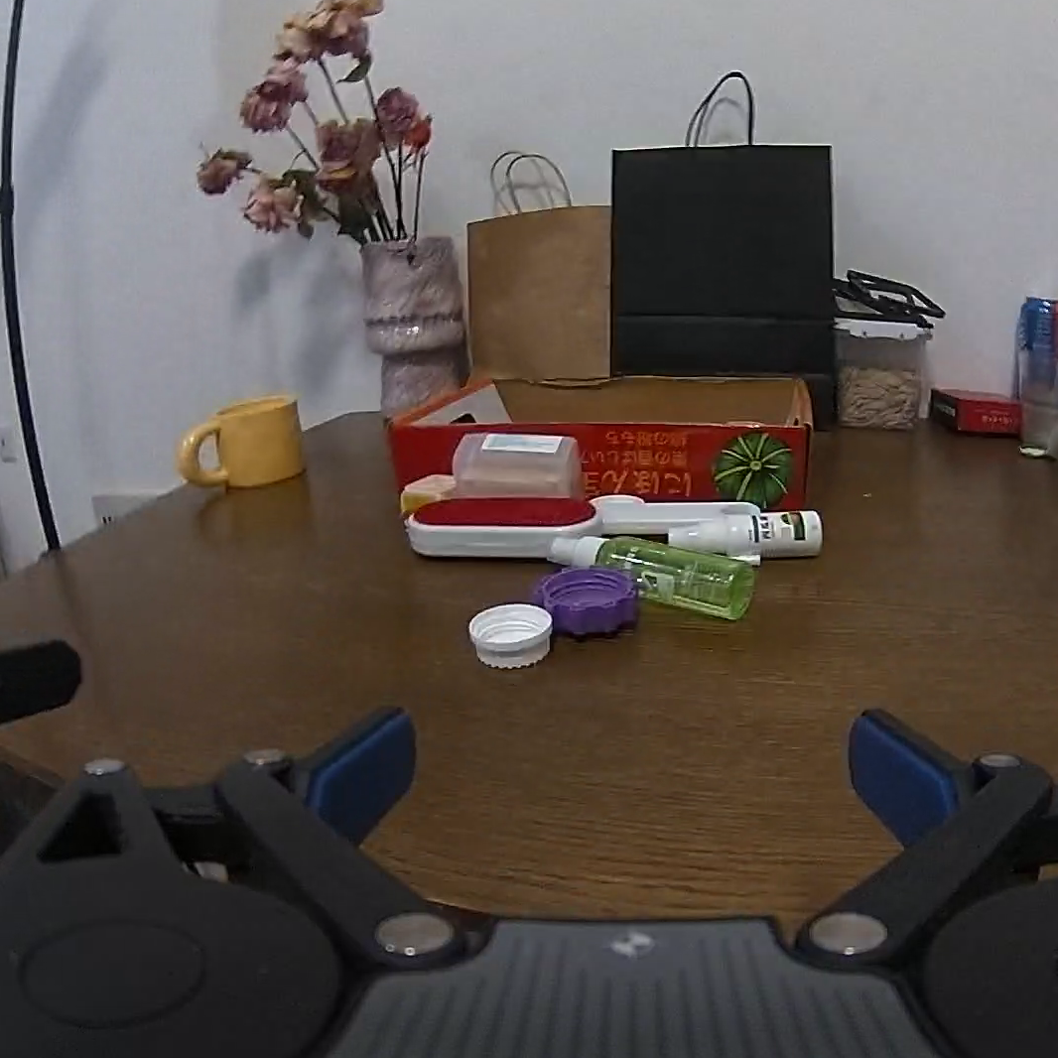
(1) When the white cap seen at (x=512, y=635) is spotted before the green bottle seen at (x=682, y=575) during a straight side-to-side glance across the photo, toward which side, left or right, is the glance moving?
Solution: Right.
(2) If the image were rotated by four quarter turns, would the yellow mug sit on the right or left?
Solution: Left.
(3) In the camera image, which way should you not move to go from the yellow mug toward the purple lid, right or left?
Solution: Left.
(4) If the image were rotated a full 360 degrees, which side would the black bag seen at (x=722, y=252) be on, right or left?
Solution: Right.
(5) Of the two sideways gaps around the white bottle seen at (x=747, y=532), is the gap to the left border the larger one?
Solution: Yes.
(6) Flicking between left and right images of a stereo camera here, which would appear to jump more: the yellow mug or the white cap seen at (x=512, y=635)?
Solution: The white cap.
